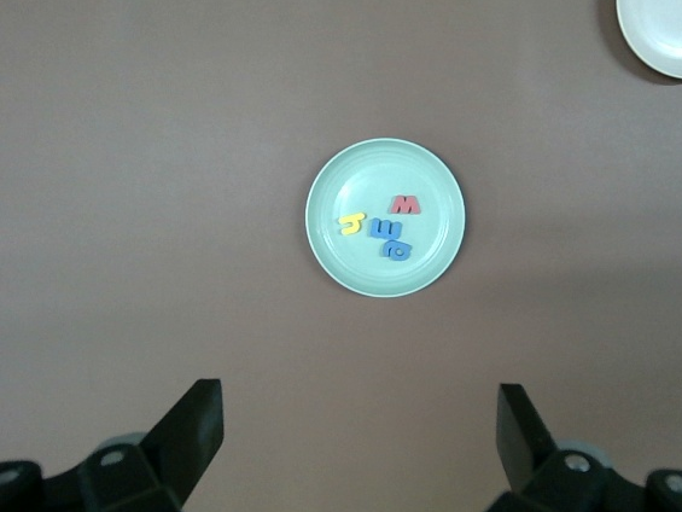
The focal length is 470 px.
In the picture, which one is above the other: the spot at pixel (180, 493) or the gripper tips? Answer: the gripper tips
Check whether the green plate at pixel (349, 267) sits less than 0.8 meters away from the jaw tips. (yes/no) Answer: yes
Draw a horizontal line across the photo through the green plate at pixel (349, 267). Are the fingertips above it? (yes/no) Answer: no
